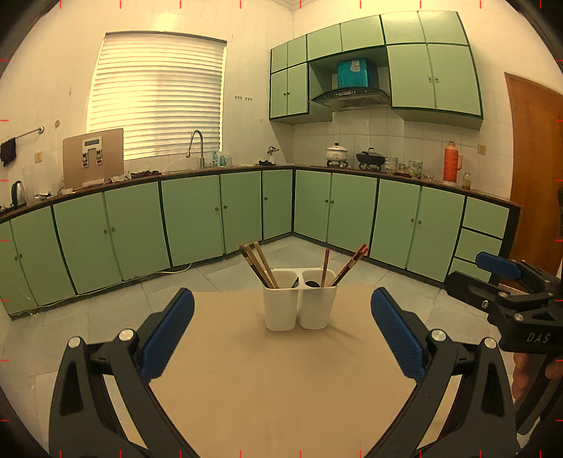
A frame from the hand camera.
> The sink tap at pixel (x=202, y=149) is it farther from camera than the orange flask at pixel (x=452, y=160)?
Yes.
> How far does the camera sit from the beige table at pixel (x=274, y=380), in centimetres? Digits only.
31.7
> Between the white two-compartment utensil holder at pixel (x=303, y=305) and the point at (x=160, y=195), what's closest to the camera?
white two-compartment utensil holder at pixel (x=303, y=305)
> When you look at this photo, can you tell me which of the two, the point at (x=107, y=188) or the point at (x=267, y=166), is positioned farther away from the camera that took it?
point at (x=267, y=166)
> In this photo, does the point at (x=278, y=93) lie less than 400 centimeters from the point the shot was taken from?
Yes.
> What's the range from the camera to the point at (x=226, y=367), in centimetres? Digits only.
33.7
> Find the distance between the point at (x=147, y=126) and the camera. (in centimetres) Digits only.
156.4
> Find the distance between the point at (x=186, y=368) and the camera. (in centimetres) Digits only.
32.1
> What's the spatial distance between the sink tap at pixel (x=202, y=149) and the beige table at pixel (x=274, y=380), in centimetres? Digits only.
204.3
